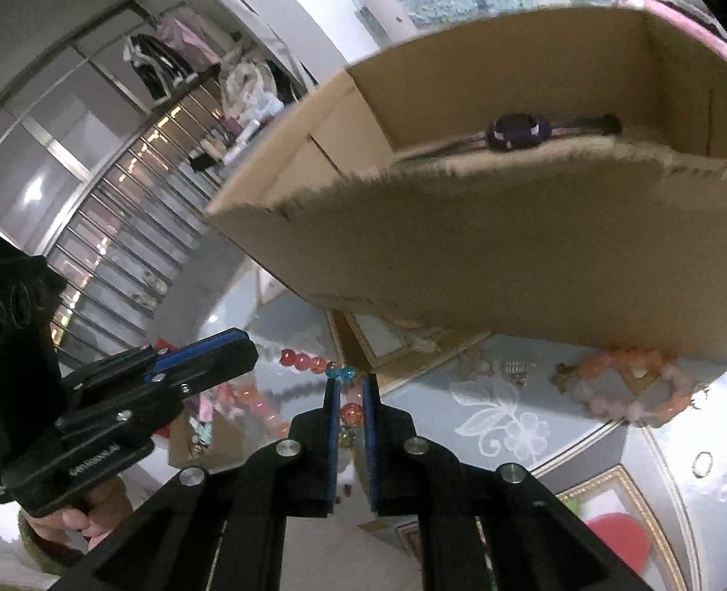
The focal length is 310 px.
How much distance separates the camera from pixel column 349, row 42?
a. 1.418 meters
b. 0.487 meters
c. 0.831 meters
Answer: a.
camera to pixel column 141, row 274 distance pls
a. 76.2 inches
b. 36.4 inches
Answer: a.
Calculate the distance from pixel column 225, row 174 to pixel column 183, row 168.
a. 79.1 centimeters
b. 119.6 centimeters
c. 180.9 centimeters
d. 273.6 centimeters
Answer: b.
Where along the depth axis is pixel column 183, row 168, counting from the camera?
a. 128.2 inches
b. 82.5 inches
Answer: b.
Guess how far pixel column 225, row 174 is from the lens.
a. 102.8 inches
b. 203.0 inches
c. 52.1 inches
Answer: c.
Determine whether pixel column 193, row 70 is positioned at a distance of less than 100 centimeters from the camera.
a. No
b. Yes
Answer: a.
